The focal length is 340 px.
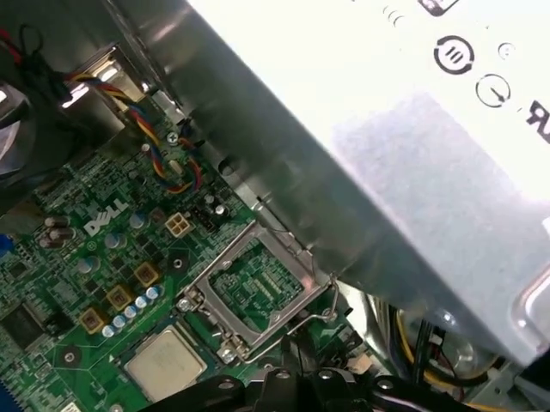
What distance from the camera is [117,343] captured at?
182 mm

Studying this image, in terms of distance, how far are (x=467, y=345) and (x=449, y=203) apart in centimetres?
18.9

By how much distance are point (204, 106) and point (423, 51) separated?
0.09 metres

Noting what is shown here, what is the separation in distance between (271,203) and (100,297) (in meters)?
0.11

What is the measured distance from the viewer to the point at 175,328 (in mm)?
179

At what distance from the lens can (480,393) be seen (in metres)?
0.19

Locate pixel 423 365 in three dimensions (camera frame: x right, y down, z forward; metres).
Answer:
(0.076, 0.080, 0.173)

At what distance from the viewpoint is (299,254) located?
0.18m

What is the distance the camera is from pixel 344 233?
0.08m

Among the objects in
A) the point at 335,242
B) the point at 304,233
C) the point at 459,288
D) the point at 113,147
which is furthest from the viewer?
the point at 113,147

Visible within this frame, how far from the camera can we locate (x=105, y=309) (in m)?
0.18

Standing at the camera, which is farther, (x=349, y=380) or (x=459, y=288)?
(x=349, y=380)

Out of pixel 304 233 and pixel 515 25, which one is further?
pixel 304 233

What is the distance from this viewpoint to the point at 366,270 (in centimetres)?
9.6

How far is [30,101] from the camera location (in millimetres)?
113

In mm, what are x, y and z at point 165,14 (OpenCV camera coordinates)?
(-23, -42, 71)

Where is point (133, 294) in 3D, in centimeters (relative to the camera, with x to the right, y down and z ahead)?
(-7.6, 4.5, 18.0)

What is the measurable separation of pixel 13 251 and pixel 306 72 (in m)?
0.20

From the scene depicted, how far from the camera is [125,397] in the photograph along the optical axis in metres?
0.18

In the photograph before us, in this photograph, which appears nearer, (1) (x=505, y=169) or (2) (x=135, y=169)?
(1) (x=505, y=169)

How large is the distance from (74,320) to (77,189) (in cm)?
7.2

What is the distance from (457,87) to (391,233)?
2.5 cm

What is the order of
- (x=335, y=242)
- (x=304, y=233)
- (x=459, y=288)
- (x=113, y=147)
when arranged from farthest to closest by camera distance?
(x=113, y=147) → (x=304, y=233) → (x=335, y=242) → (x=459, y=288)
